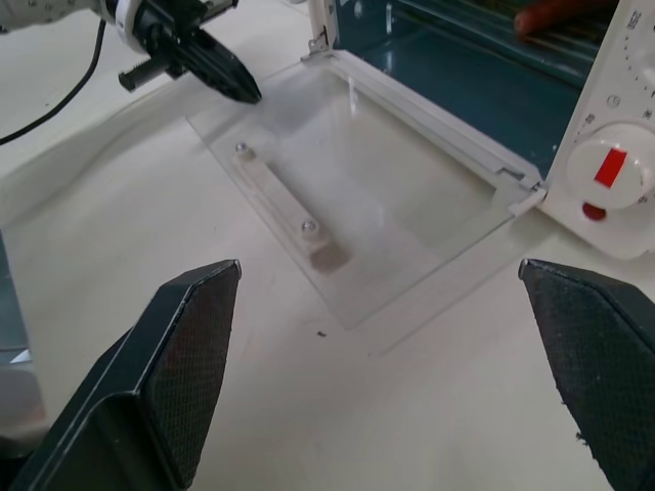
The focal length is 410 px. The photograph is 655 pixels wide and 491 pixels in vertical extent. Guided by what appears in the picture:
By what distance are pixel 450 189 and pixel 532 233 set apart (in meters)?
0.065

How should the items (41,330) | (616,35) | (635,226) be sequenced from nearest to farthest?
(616,35), (635,226), (41,330)

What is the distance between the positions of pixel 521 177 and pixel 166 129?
12.54 inches

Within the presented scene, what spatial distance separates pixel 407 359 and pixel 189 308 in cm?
18.3

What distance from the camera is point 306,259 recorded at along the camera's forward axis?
0.918 feet

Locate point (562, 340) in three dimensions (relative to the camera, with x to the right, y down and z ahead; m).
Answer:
(0.050, 0.020, 0.083)

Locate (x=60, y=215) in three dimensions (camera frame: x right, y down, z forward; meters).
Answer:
(-0.224, -0.026, 0.342)

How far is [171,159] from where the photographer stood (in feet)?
1.196

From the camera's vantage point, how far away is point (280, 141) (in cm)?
35.9

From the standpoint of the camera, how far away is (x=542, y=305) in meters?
0.092

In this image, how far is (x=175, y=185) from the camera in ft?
1.126

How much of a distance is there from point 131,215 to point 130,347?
0.298 meters

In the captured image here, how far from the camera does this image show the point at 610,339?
0.226ft

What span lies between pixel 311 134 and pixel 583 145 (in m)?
0.219

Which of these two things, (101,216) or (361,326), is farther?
(101,216)

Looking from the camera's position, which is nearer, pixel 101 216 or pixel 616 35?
pixel 616 35

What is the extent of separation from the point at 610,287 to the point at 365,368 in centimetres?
17.1

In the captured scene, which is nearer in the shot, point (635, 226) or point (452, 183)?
point (635, 226)

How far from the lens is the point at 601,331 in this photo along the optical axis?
0.234 ft

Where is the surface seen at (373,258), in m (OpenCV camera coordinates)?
(0.034, 0.009, 0.274)

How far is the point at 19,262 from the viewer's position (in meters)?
0.316

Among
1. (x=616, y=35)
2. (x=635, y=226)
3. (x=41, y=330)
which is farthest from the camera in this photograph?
(x=41, y=330)

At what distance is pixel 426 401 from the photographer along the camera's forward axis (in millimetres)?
215
